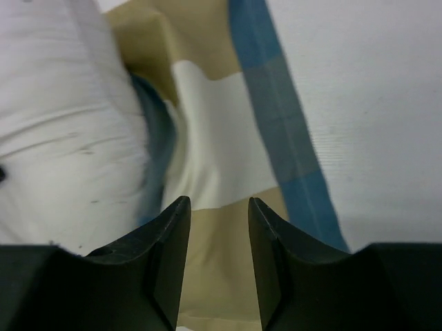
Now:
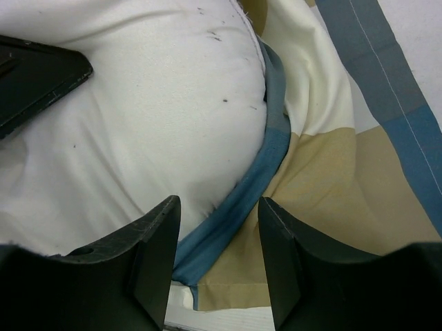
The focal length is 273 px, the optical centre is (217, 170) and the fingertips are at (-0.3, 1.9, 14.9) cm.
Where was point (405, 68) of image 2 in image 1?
[306, 137]
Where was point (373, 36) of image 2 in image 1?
[284, 105]
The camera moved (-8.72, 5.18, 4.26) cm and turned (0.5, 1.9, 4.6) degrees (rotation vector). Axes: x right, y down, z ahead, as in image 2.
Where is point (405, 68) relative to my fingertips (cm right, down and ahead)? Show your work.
Same point in image 1: (306, 137)
Lens distortion: small
With the camera's turn undone = (306, 137) rotated by (-0.5, -1.9, -4.6) degrees = (293, 133)
Shift in x = 293 - 405 = -112 px
Pixels from centre = 293 - 217 = 76 px
Depth = (focal length * move right - pixels from centre * move ahead) / shift = (273 * (-8.72) - 76 * 4.26) / (-112) = (-2380.56 - 323.76) / (-112) = -2704.32 / (-112) = 24.1 cm
Right of the camera ~ 17.0 cm
Down from the camera ~ -9.3 cm
From the fingertips = (right, down, depth) - fingertips = (17.0, -9.3, 24.1) - (-0.3, 1.9, 14.9) = (17.3, -11.2, 9.2) cm
Between the fingers? no
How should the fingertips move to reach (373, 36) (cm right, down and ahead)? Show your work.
Same point in image 1: (284, 105)
Lens distortion: small
With the camera's turn undone = (284, 105) rotated by (-0.5, -1.9, -4.6) degrees = (269, 103)
Shift in x = 269 - 373 = -104 px
Pixels from centre = 269 - 217 = 52 px
Depth = (focal length * move right - pixels from centre * move ahead) / shift = (273 * (-8.72) - 52 * 4.26) / (-104) = (-2380.56 - 221.52) / (-104) = -2602.08 / (-104) = 25.0 cm
Right of the camera ~ 14.8 cm
Down from the camera ~ -12.6 cm
From the fingertips = (right, down, depth) - fingertips = (14.8, -12.6, 25.0) - (-0.3, 1.9, 14.9) = (15.1, -14.5, 10.1) cm
Between the fingers? no
